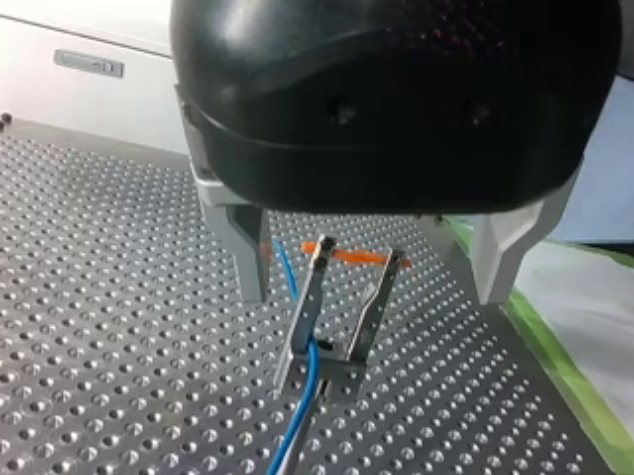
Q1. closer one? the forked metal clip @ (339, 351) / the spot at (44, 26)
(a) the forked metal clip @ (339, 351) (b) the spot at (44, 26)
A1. (a) the forked metal clip @ (339, 351)

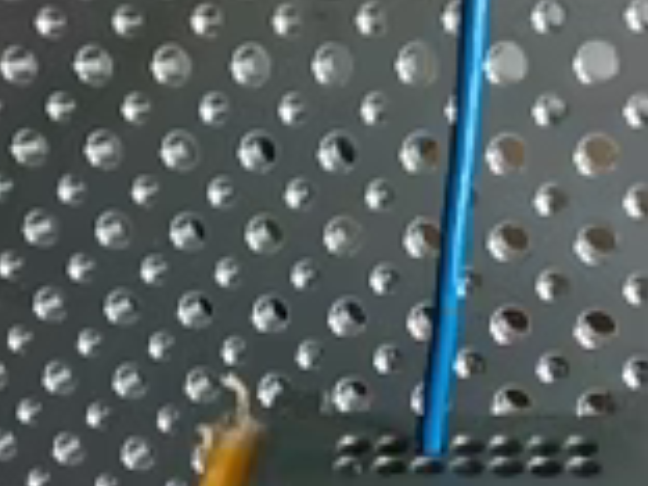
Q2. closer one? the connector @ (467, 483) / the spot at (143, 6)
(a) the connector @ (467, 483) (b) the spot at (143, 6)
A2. (a) the connector @ (467, 483)

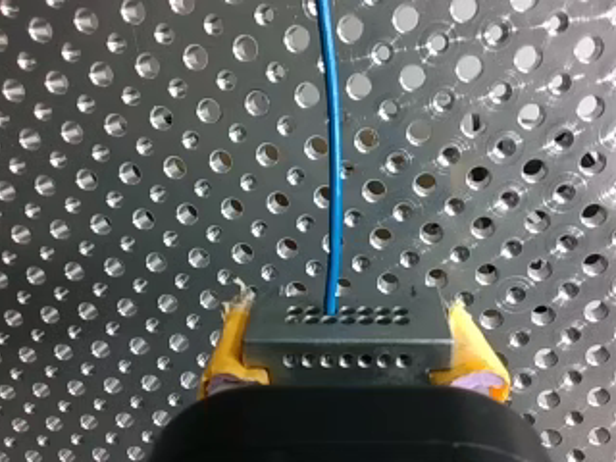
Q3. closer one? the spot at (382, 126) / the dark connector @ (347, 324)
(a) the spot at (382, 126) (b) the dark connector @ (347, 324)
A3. (b) the dark connector @ (347, 324)

